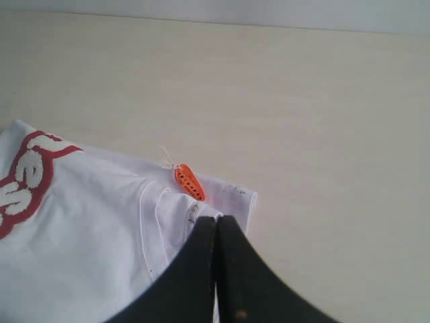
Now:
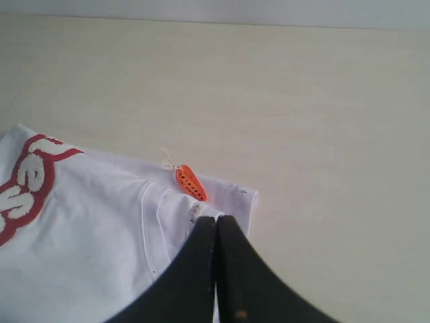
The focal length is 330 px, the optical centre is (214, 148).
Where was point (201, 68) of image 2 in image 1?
[201, 67]
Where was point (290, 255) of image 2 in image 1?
[288, 256]
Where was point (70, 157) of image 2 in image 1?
[68, 155]
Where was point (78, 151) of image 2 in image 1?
[77, 149]
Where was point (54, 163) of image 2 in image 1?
[53, 160]
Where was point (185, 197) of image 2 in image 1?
[183, 196]
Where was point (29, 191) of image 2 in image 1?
[27, 187]
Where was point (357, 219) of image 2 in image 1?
[355, 221]
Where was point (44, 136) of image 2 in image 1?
[42, 133]
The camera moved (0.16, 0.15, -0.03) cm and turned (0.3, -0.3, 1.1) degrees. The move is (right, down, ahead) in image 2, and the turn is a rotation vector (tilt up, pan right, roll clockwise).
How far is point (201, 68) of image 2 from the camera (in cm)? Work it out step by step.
Same point in image 1: (201, 67)
Lens distortion: small
Corrected for the turn = (201, 67) rotated by (-0.3, 0.3, -1.1) degrees = (201, 69)
Parallax in y = 69 - 68 = 1 px, too small to triangulate
Estimated depth ≈ 50.2 cm
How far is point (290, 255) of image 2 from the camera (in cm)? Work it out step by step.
Same point in image 1: (288, 256)
Lens distortion: small
Corrected for the turn = (288, 256) rotated by (-0.3, 0.3, -1.1) degrees = (292, 257)
Parallax in x = 292 - 290 = 2 px, too small to triangulate
Estimated depth ≈ 29.9 cm
